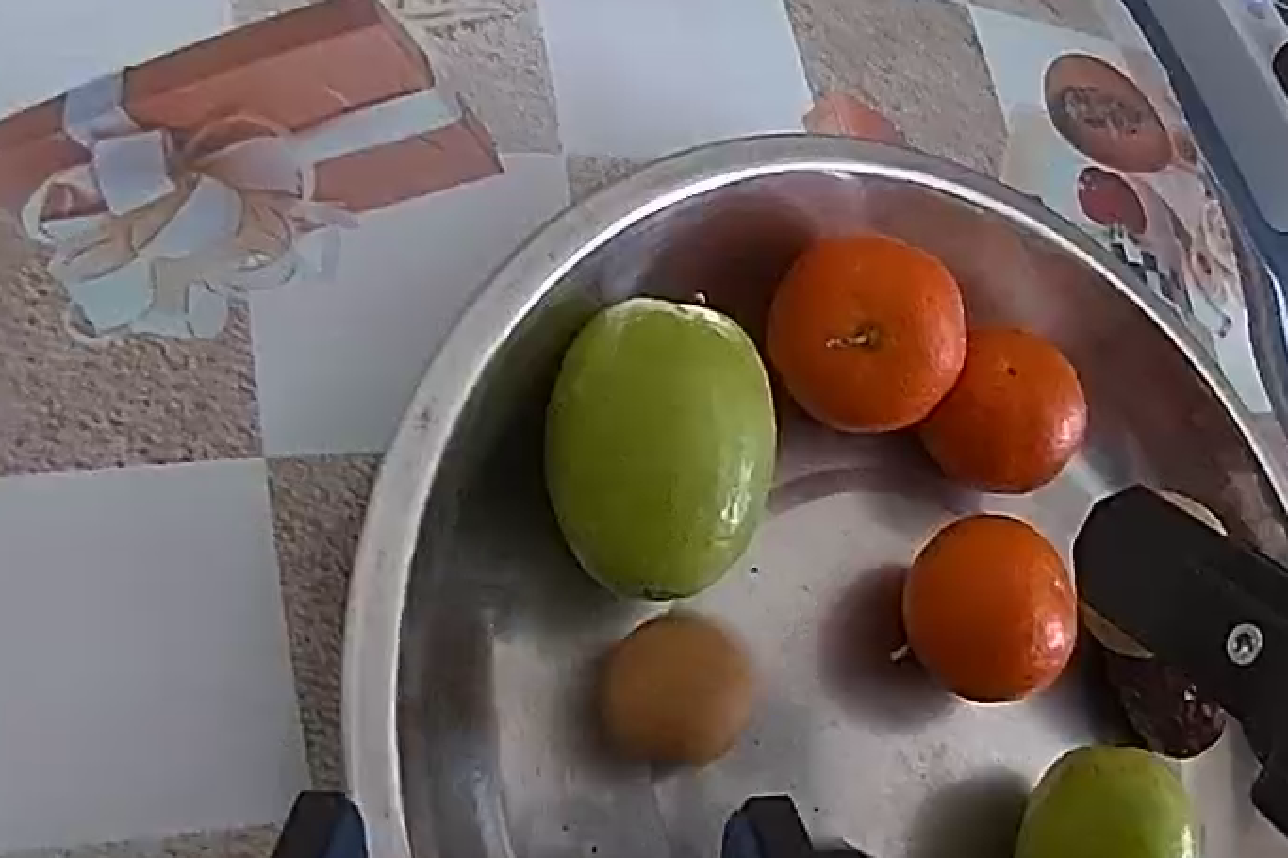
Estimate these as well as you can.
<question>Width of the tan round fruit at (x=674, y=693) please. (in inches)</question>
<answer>1.0</answer>
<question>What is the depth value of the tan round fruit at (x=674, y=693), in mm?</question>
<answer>190</answer>
